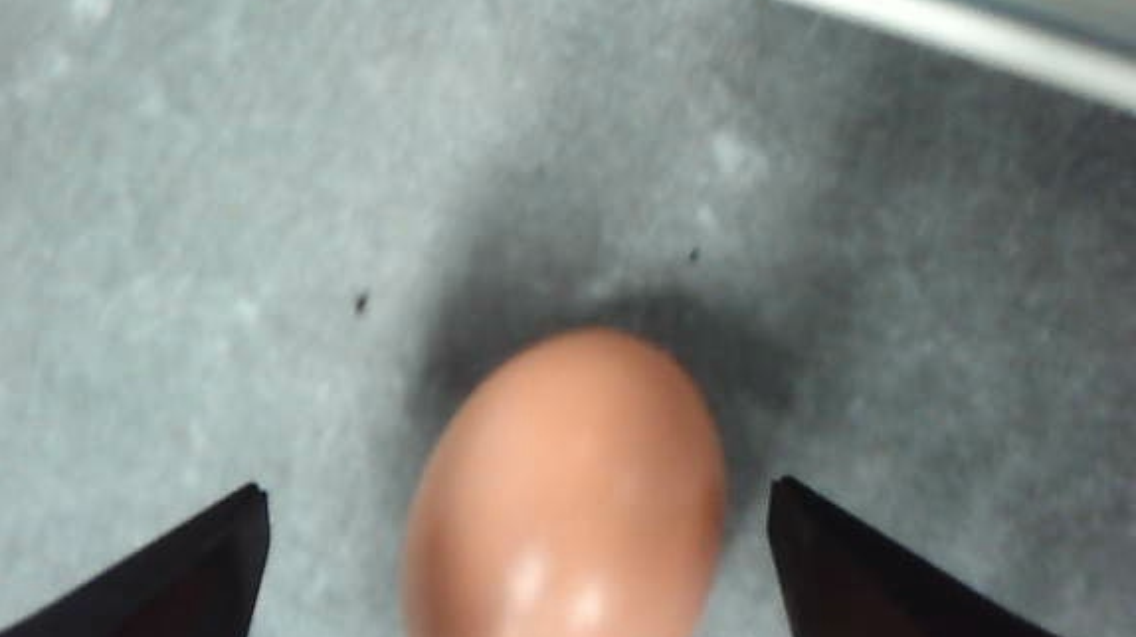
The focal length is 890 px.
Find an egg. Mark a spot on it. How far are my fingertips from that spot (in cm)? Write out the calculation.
Where the fingertips would meet: pixel (525, 510), depth ≈ 12.3 cm
Egg: pixel (567, 543), depth ≈ 11.0 cm
Ahead = object depth - fingertip depth = 11.0 - 12.3 = -1.3 cm
Right of the fingertips ≈ 0.5 cm
Down from the fingertips ≈ 0.1 cm
Distance = sqrt(ahead^2 + right^2 + down^2) = sqrt((-1.3)^2 + 0.5^2 + 0.1^2) = 1.4 cm
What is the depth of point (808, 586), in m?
0.108
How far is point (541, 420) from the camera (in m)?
0.115
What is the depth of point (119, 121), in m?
0.164
